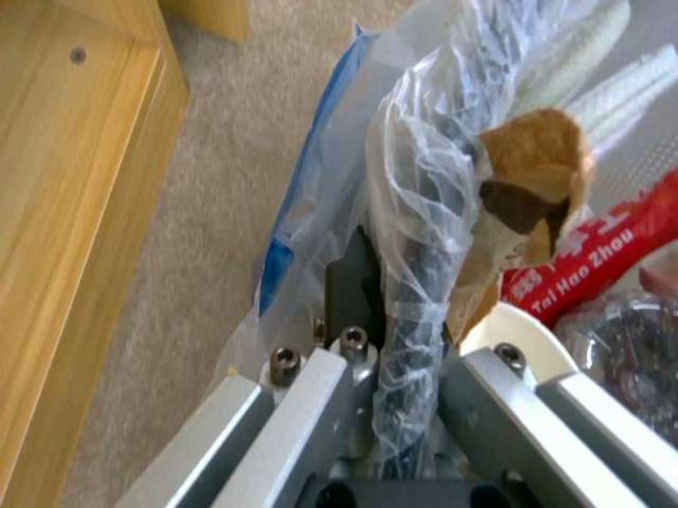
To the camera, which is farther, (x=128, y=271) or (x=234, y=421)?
(x=128, y=271)

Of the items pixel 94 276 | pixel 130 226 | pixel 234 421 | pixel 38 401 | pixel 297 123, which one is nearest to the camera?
pixel 234 421

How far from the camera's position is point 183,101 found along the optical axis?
43.6 centimetres

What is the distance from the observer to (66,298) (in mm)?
302

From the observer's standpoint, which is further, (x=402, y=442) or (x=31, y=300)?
(x=31, y=300)

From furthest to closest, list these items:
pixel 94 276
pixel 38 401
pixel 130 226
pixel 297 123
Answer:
pixel 297 123 > pixel 130 226 > pixel 94 276 > pixel 38 401

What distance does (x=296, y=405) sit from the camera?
0.254 ft

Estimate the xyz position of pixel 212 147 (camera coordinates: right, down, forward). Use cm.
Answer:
(-16.2, -10.7, 44.6)

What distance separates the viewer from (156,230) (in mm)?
416

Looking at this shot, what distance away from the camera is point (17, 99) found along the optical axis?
0.328 m

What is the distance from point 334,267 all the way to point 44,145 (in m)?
0.353

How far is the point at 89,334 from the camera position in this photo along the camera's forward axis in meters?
0.341

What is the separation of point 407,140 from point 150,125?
360 millimetres

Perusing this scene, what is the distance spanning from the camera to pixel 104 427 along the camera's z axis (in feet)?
1.211

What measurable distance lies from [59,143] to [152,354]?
186 millimetres

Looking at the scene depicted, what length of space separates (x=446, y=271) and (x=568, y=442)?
0.136 feet

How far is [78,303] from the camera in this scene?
0.312m

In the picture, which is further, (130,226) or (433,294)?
(130,226)

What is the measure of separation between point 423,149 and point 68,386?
0.378m

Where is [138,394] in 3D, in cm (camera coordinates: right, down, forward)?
(-22.2, 11.5, 38.1)

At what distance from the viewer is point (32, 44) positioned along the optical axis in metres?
0.340

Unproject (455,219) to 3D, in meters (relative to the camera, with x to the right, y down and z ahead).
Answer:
(0.033, -0.008, 0.097)
